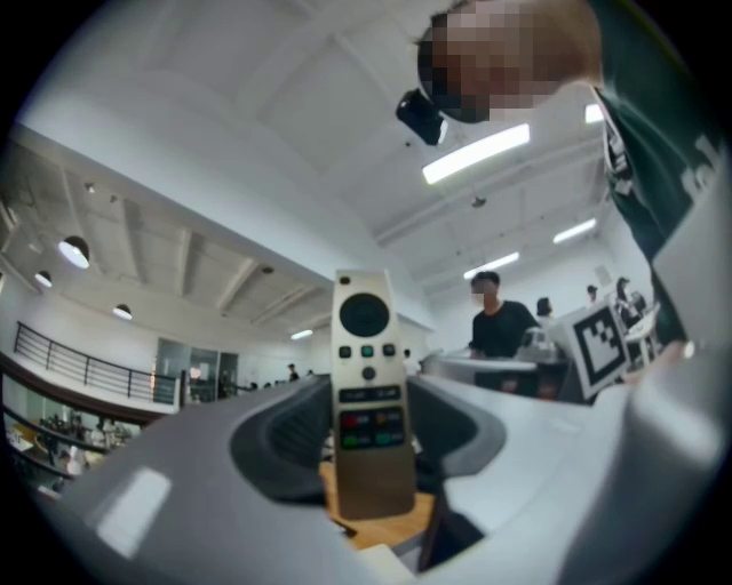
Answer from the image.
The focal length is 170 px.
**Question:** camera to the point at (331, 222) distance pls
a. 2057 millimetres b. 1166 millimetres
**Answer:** a. 2057 millimetres

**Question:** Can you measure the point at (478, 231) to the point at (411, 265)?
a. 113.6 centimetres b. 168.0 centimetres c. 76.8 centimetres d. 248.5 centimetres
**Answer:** b. 168.0 centimetres

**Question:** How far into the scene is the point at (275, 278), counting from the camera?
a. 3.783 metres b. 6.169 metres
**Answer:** a. 3.783 metres

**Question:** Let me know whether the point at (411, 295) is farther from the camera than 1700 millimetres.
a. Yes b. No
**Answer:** a. Yes

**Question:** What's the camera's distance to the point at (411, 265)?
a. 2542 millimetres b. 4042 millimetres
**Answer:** b. 4042 millimetres

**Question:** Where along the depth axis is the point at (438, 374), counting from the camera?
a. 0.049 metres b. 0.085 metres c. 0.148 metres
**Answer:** c. 0.148 metres

